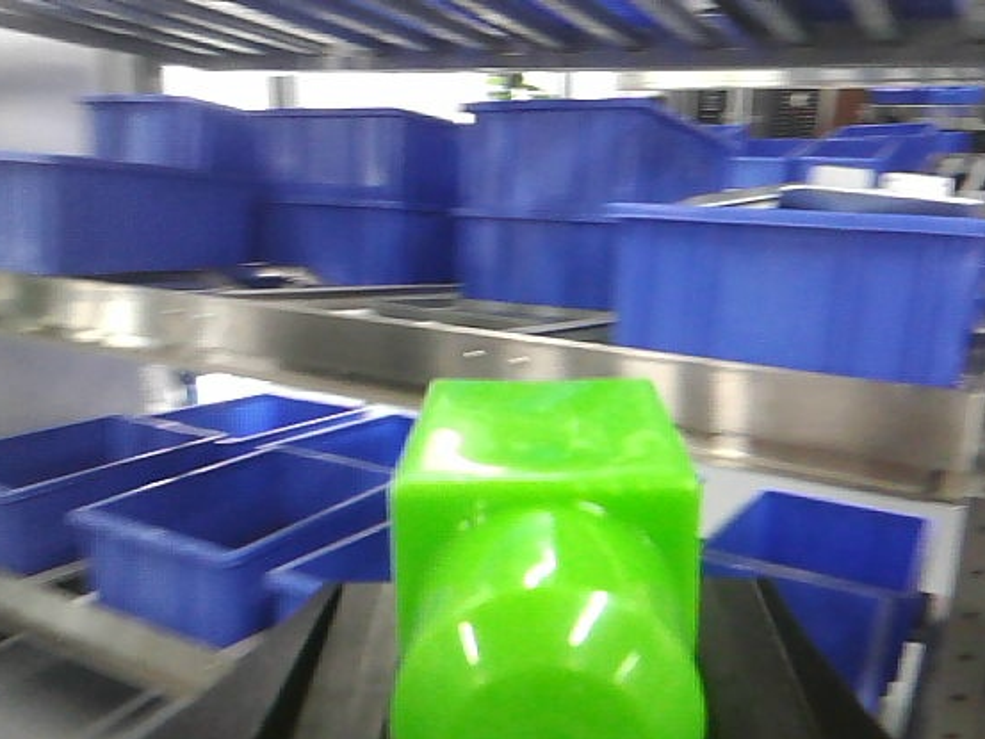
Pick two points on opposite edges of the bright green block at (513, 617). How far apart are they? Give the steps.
Real span ≈ 3.2 cm
Opposite edges: (398, 617), (699, 617)
Span in the image = 699 - 398 = 301 px
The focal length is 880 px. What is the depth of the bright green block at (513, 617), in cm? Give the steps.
Depth = focal length * real span / span in the image = 880 * 3.2 / 301 = 9.4 cm
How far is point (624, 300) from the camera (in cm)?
100.4
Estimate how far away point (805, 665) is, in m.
0.097
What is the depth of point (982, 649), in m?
0.908
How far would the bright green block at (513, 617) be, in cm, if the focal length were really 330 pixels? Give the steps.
Depth = focal length * real span / span in the image = 330 * 3.2 / 301 = 3.5 cm
